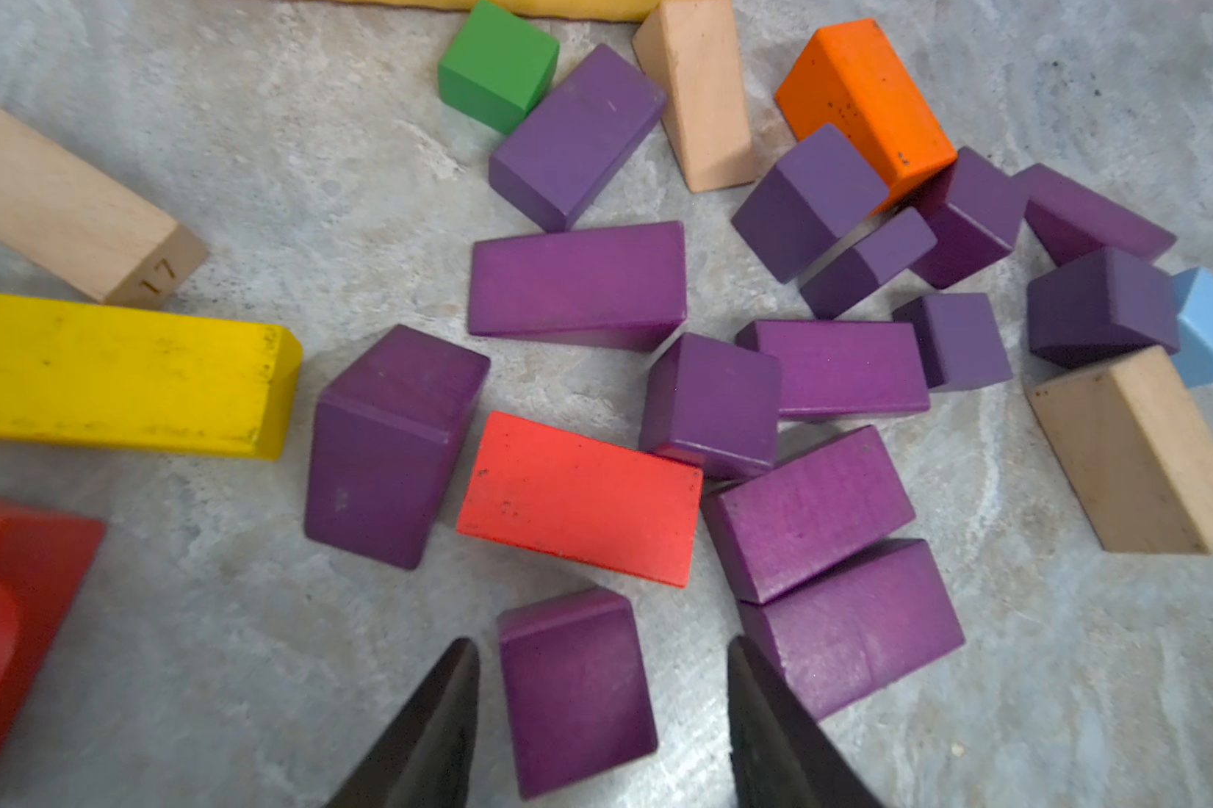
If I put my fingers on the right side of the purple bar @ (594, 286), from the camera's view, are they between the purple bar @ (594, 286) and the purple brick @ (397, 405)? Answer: no
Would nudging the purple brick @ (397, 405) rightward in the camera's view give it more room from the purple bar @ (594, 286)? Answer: no
